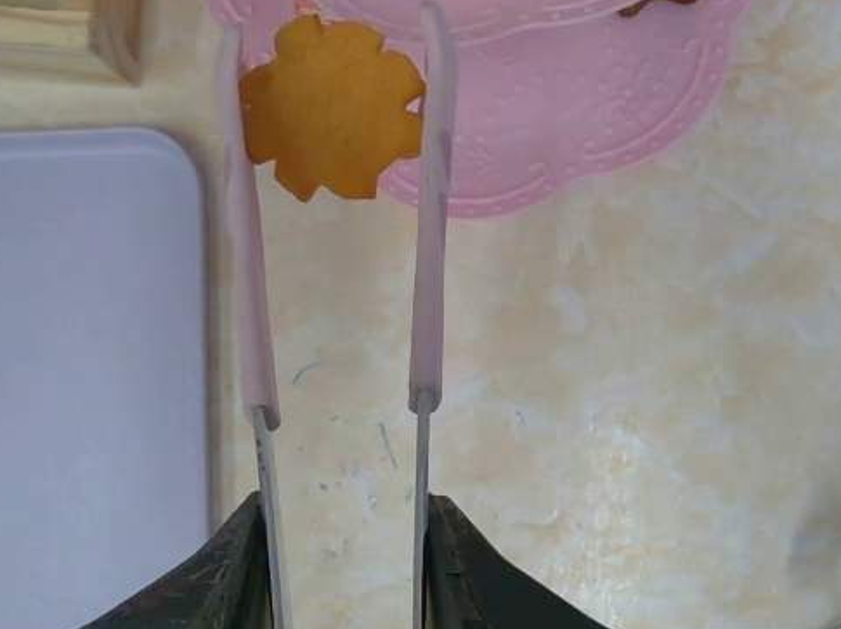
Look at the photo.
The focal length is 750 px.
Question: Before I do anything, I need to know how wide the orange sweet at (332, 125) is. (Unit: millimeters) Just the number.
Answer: 32

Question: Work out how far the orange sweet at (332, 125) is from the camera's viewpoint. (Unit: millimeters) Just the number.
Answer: 153

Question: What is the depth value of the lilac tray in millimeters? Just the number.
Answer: 392

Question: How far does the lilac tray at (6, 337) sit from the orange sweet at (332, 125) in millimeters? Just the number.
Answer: 303

